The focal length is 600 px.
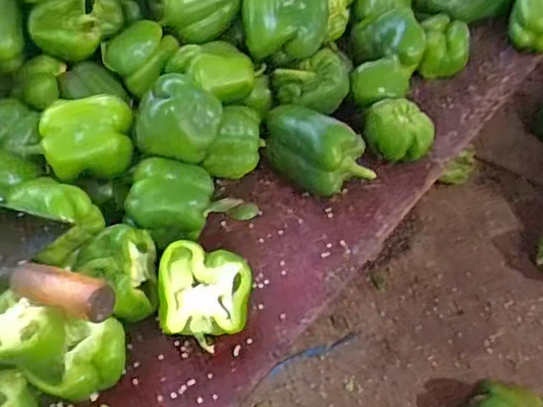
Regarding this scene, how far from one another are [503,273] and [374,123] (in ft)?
1.480

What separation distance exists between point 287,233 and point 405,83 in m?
0.295

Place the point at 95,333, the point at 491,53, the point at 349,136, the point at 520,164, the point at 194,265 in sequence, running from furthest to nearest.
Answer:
the point at 520,164 > the point at 491,53 > the point at 349,136 > the point at 194,265 > the point at 95,333

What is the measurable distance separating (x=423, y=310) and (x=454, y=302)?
63 millimetres

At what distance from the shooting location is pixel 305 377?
0.907m

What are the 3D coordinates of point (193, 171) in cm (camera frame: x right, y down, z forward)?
(-8.3, -3.4, 64.4)

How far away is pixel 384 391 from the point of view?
88.9 cm

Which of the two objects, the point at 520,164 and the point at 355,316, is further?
the point at 520,164

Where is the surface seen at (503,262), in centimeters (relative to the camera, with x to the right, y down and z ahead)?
(40.2, 10.2, 105.0)

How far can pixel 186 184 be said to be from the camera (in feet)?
2.071

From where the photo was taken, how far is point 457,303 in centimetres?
101.0

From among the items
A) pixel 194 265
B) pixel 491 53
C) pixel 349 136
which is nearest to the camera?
pixel 194 265

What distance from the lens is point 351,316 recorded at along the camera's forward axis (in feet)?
3.207

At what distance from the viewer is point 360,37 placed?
2.891 feet

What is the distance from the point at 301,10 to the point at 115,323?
422mm

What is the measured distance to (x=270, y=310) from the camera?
2.030ft

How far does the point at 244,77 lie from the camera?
2.327 feet

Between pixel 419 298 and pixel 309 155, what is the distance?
43.5 cm

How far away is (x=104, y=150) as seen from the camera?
24.29 inches

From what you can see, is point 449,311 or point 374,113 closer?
point 374,113

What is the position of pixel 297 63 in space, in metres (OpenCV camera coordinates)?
(0.033, -0.175, 0.754)

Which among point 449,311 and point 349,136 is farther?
point 449,311

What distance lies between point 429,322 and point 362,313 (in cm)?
10.8
